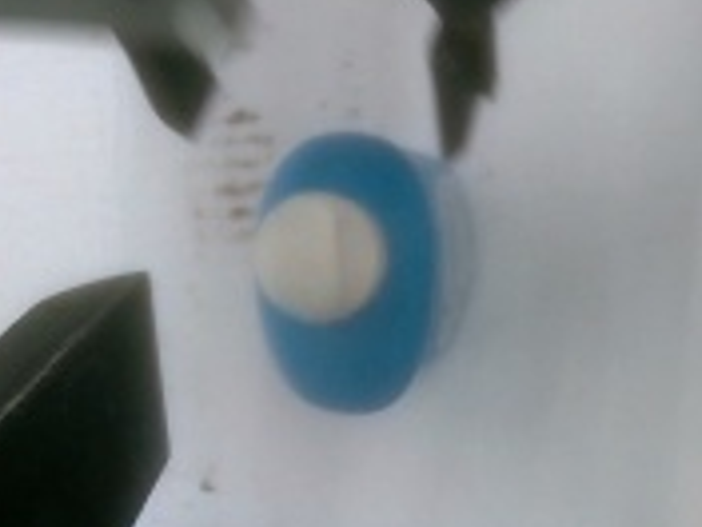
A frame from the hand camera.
The segment joining the bottle near (349, 265) and pixel (93, 113) has a length of 0.26 metres.
Of the two, the bottle near (349, 265) and pixel (568, 397), the farther is pixel (568, 397).
The front-to-back separation from pixel (269, 305) back to pixel (321, 437) is 0.19 metres.
The real-world distance between pixel (217, 177) and pixel (568, 397) is approximately 0.20 metres.
